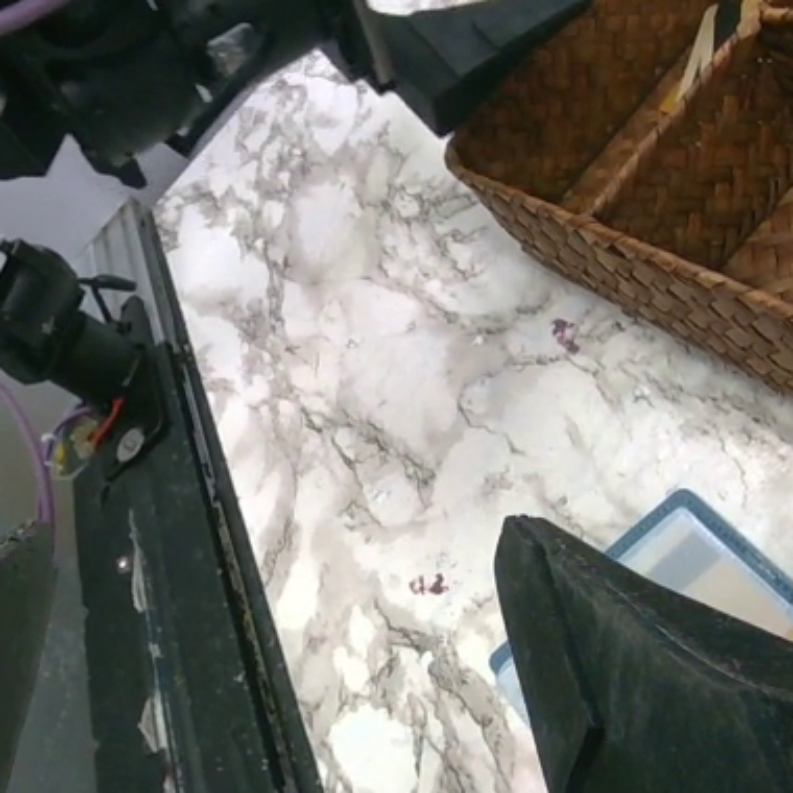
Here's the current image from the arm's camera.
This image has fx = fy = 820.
Prompt: My fingers vs the woven tray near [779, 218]: how far apart, left to right?
A: right 20.0cm B: left 20.0cm
Response: A

Prompt: How far must the jaws travel forward to reach the level of the woven tray?
A: 11.1cm B: 66.9cm C: 36.7cm D: 20.2cm
Response: D

